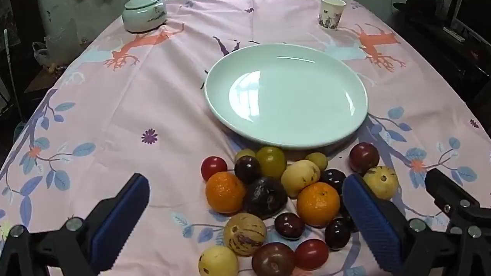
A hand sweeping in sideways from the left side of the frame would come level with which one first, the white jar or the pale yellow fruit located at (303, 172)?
The white jar
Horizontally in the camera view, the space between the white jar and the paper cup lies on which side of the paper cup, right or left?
Left
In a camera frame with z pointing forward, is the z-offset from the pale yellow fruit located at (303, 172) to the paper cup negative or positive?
Positive
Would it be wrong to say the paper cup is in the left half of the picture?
Yes
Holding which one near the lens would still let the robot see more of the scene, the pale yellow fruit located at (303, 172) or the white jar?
The pale yellow fruit
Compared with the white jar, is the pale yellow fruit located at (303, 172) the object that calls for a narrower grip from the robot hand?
Yes
